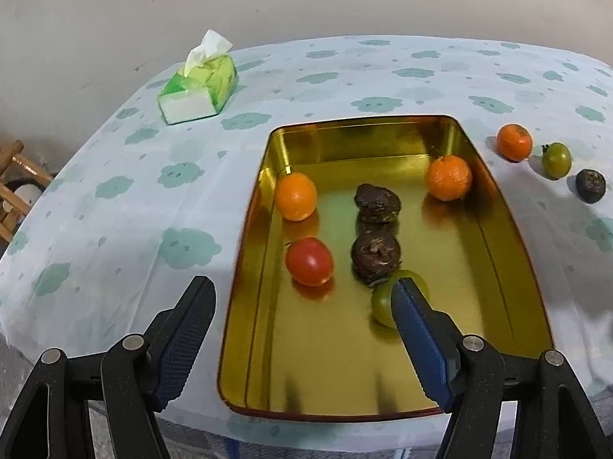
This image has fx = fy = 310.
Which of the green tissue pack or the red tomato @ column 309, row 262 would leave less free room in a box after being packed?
the green tissue pack

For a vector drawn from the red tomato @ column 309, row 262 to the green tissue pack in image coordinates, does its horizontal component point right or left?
left

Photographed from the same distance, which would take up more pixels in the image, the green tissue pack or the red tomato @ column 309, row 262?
the green tissue pack

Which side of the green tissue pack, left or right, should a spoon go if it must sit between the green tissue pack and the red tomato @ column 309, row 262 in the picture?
right

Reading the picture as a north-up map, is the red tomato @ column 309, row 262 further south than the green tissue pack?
yes

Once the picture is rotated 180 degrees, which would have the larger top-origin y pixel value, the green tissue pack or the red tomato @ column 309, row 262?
the green tissue pack

